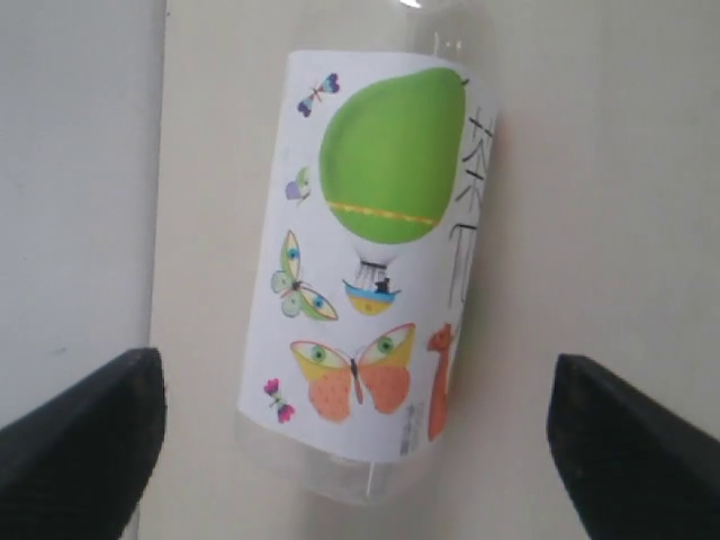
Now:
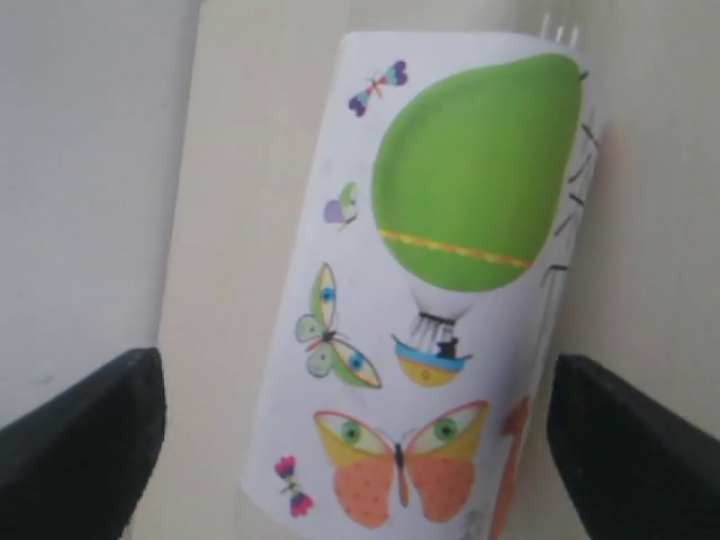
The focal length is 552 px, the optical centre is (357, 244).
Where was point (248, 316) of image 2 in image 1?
[229, 288]
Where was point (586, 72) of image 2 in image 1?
[467, 80]
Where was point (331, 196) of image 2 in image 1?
[290, 178]
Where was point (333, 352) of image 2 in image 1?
[301, 297]
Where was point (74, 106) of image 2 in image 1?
[63, 117]
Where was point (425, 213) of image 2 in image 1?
[360, 188]
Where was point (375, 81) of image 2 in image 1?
[316, 89]
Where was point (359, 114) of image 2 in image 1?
[306, 115]
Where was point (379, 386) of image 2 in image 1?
[336, 318]
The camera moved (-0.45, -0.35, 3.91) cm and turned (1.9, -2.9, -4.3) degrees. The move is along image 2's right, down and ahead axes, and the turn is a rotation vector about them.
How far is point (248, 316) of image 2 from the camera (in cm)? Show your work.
Same point in image 1: (229, 288)
Lens distortion: small
Without the rotation = (229, 288) rotated by (-1.9, 2.9, 4.3) degrees = (254, 297)
Shift in y = 297 − 316 = -19 px
Pixels from centre = 297 − 244 = 53 px
Depth = (focal length × move down − pixels from centre × move ahead) ÷ shift = (552 × (-0.35) − 53 × 3.91) ÷ (-19) = (-193.2 − 207.23) ÷ (-19) = -400.43 ÷ (-19) = 21.1 cm
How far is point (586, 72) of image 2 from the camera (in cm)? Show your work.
Same point in image 1: (467, 80)
Lens distortion: small
Without the rotation = (467, 80) rotated by (-1.9, 2.9, 4.3) degrees = (507, 108)
Shift in x = 507 − 586 = -79 px
Pixels from centre = 507 − 357 = 150 px
Depth = (focal length × move right − pixels from centre × move ahead) ÷ shift = (552 × (-0.45) − 150 × 3.91) ÷ (-79) = (-248.4 − 586.5) ÷ (-79) = -834.9 ÷ (-79) = 10.6 cm
